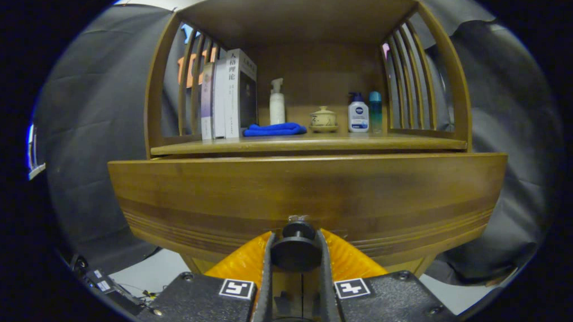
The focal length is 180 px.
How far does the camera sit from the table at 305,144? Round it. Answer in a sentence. It's about 0.21 m away.
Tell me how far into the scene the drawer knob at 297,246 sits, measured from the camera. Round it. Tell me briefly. 0.10 m.
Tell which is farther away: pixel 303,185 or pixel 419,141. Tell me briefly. Pixel 419,141, by depth.
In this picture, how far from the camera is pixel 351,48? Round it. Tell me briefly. Maybe 0.47 m.
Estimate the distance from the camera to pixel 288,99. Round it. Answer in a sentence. I'd estimate 0.55 m.
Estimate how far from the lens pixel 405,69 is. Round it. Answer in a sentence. The camera is 0.32 m from pixel 405,69.
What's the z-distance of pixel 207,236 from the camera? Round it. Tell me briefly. Somewhere near 0.15 m.
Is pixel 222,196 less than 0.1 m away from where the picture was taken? Nope.
